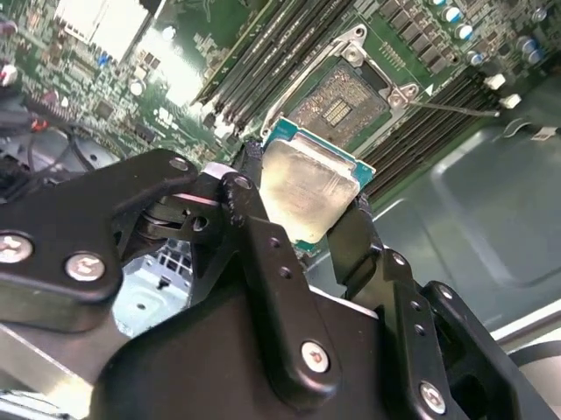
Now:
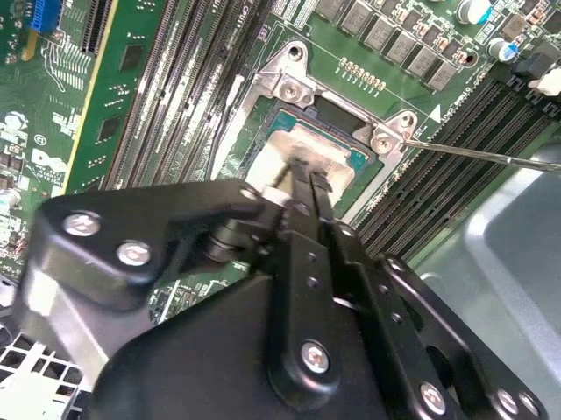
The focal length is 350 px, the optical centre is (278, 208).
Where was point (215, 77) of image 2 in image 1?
[308, 35]
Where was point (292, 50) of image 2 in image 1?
[358, 30]
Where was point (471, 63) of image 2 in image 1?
[455, 62]
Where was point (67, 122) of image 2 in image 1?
[202, 42]
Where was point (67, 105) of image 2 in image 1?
[207, 31]
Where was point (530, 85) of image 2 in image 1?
[484, 81]
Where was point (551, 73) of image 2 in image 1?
[496, 76]
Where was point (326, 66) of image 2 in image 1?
[374, 45]
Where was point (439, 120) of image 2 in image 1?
[430, 94]
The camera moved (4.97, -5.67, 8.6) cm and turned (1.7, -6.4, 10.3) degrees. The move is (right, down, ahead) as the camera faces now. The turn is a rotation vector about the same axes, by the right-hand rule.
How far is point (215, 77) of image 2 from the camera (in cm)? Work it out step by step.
Same point in image 1: (308, 35)
Lens distortion: small
With the camera's turn undone = (308, 35) rotated by (-1.7, 6.4, -10.3) degrees = (316, 40)
Parallax in x = 316 - 215 = 101 px
Pixels from centre = 316 - 278 = 38 px
Depth = (focal length * move right - pixels from centre * move ahead) / parallax = (350 * 4.97 - 38 * 8.6) / 101 = (1739.5 - 326.8) / 101 = 1412.7 / 101 = 14.0 cm
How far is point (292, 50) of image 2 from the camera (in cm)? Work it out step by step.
Same point in image 1: (358, 30)
Lens distortion: small
With the camera's turn undone = (358, 30) rotated by (-1.7, 6.4, -10.3) degrees = (365, 23)
Parallax in x = 365 - 292 = 73 px
Pixels from centre = 365 - 278 = 87 px
Depth = (focal length * move right - pixels from centre * move ahead) / parallax = (350 * 4.97 - 87 * 8.6) / 73 = (1739.5 - 748.2) / 73 = 991.3 / 73 = 13.6 cm
